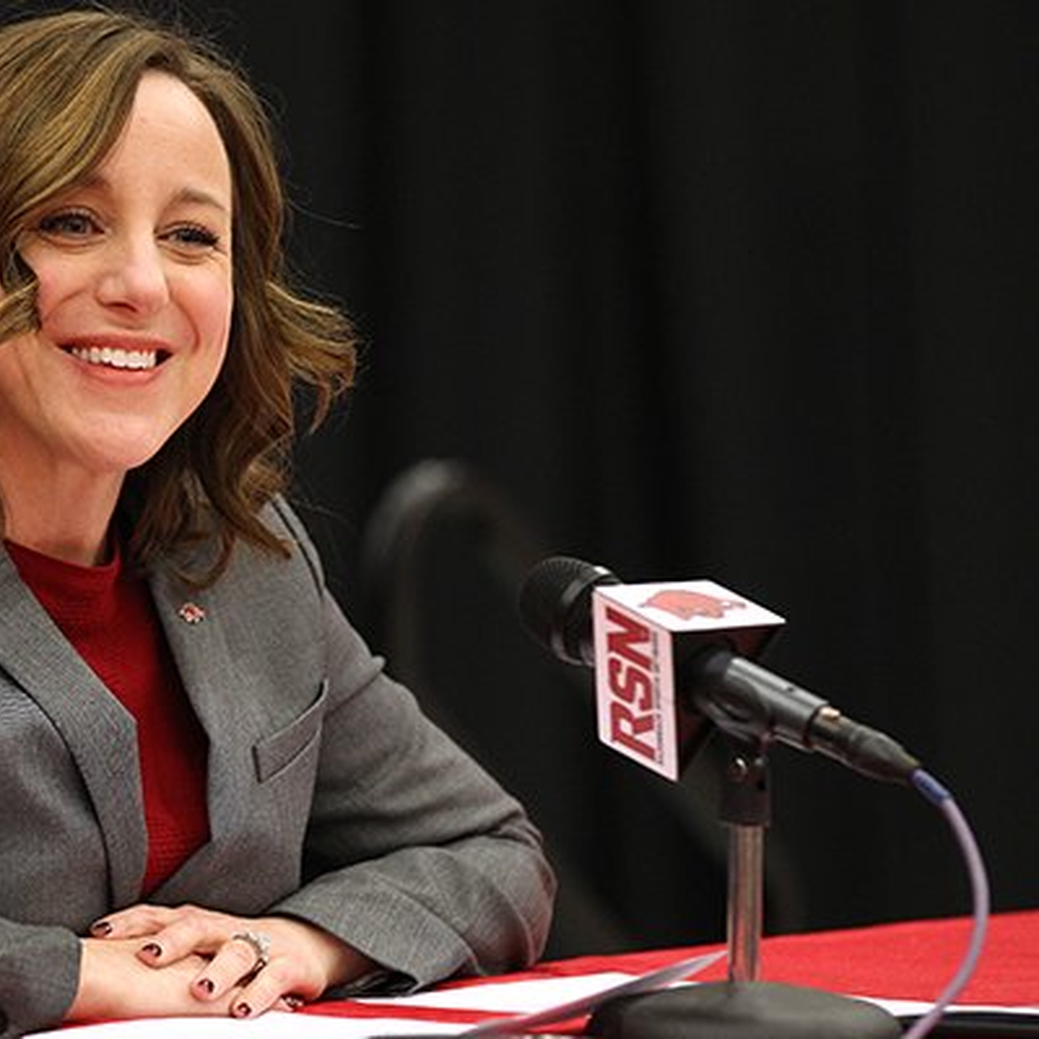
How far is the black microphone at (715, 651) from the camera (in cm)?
370.9
